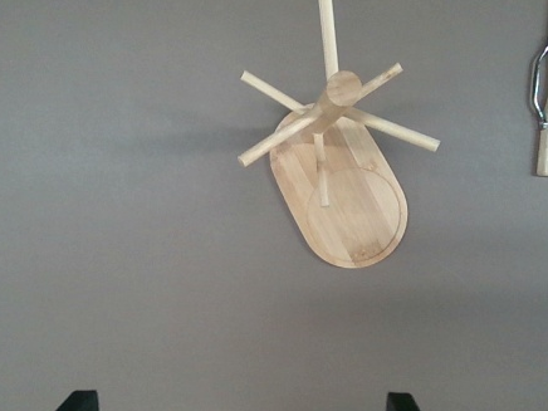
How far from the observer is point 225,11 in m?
0.619

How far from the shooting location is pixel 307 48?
0.623m

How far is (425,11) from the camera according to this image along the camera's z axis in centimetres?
62.5

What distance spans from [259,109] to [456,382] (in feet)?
1.470

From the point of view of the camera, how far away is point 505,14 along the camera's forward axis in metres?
0.627

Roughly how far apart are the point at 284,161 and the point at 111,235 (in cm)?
24.2

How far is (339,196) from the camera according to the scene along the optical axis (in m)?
0.620

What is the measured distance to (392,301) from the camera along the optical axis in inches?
25.09

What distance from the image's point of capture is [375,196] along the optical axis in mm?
621

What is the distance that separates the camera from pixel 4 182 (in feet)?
2.030

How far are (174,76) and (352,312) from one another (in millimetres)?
380

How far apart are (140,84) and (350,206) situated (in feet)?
1.000

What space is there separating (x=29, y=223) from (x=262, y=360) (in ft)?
1.148

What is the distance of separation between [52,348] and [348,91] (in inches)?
20.68

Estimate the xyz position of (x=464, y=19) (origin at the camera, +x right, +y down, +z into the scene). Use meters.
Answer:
(0.240, -0.233, 0.626)

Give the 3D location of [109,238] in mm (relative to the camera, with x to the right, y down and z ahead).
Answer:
(-211, 43, 625)

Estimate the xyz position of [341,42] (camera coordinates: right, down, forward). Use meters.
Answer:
(0.084, -0.204, 0.624)

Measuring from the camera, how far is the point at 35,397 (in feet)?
2.071
